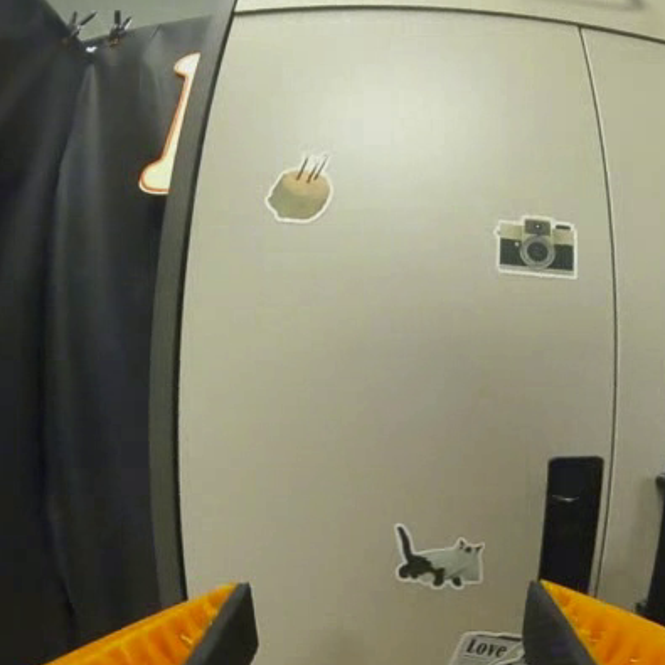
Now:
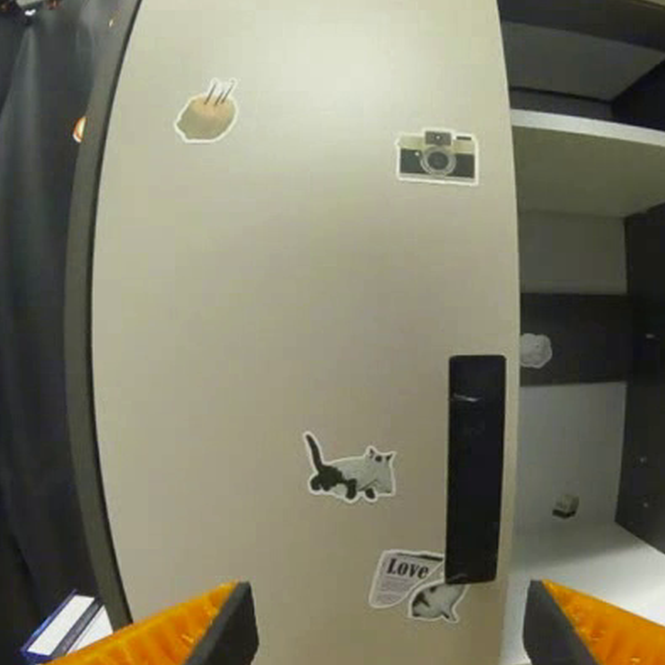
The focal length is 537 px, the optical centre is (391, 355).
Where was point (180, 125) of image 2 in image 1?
[272, 201]
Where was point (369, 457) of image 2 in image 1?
[459, 548]
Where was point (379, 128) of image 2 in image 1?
[478, 214]
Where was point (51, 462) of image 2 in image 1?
[106, 507]
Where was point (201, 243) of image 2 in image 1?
[295, 329]
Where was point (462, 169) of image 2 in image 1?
[561, 260]
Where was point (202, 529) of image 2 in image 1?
[285, 609]
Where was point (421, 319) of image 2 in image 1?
[518, 415]
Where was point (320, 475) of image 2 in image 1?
[409, 564]
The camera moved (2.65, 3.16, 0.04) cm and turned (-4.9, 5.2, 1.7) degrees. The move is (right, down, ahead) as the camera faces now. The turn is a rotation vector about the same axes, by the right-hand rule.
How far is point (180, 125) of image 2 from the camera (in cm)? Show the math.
In image 1: (272, 201)
Lens distortion: too large to triangulate
Depth ≈ 27.0 cm
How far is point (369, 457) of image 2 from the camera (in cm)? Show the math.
In image 1: (459, 548)
Lens distortion: too large to triangulate
Depth ≈ 29.0 cm
